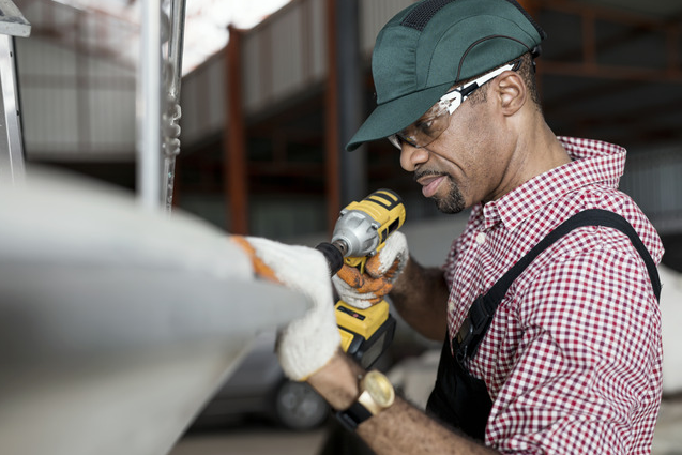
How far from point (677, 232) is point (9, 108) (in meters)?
9.79

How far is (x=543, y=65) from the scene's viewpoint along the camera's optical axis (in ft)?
27.7

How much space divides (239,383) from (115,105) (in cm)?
1264

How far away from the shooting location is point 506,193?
1466mm

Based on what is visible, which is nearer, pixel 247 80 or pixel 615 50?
pixel 615 50

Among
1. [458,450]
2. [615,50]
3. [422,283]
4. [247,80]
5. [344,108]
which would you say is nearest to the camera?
[458,450]

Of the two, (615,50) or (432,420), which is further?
(615,50)

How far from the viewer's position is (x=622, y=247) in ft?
3.95

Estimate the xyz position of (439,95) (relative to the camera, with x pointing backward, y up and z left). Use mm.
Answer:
(-1335, 242, -181)

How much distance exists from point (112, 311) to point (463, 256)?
3.70ft

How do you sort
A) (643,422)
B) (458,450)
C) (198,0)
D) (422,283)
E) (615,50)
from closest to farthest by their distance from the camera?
(458,450) → (643,422) → (422,283) → (615,50) → (198,0)

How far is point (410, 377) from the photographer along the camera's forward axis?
3.80m

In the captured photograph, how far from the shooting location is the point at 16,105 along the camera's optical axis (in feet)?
5.13

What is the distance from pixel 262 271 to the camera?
827 millimetres

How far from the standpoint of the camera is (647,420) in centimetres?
129

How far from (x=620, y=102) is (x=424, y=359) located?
9.24 meters

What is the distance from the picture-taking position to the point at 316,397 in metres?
6.65

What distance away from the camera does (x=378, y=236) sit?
1.46 meters

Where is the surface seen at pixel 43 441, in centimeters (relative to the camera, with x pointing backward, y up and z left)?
(-61, -18, 25)

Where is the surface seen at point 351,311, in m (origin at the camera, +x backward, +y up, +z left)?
(-1.45, -0.17, -0.02)

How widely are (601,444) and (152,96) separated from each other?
798 millimetres

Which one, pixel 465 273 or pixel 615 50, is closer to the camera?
pixel 465 273

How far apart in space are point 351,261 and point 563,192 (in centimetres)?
44
